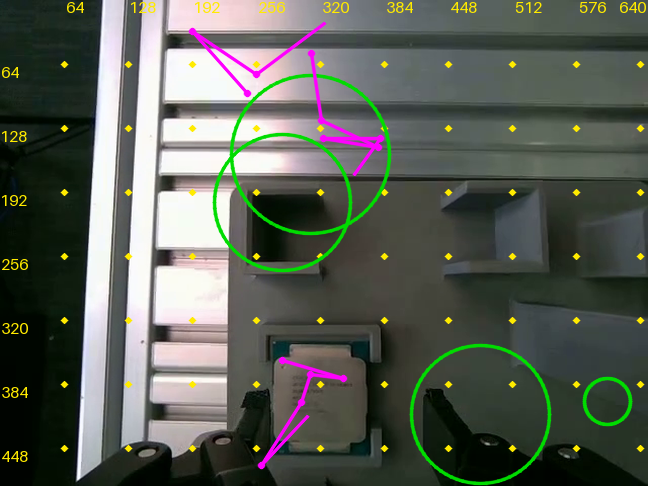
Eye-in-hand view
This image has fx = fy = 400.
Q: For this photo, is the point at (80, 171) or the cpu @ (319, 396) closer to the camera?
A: The cpu @ (319, 396).
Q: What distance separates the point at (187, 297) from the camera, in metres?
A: Around 0.211 m.
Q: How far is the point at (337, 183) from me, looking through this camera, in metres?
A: Around 0.207 m.
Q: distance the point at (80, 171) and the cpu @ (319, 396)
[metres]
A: Around 1.161 m.
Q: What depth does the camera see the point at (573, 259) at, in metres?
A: Around 0.200 m.
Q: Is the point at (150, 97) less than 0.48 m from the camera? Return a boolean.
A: True
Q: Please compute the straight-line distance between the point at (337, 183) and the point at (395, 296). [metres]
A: Around 0.064 m.
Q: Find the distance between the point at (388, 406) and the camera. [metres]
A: Around 0.197 m.
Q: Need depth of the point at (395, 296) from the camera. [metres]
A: Around 0.201 m.
